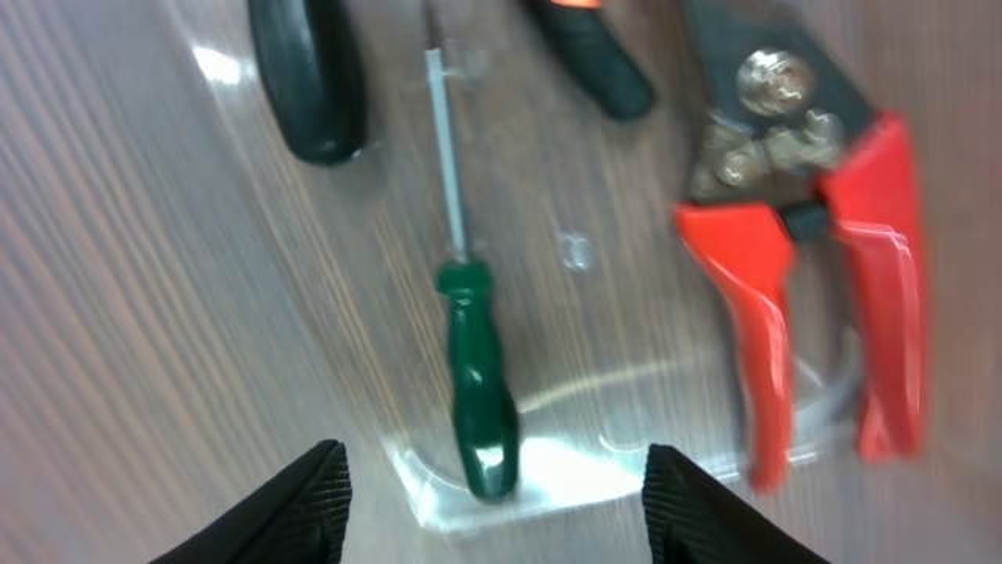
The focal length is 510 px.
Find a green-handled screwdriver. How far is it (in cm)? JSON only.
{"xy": [476, 390], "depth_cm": 13.7}
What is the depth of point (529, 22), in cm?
12.5
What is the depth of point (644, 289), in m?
0.15
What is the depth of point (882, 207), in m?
0.12
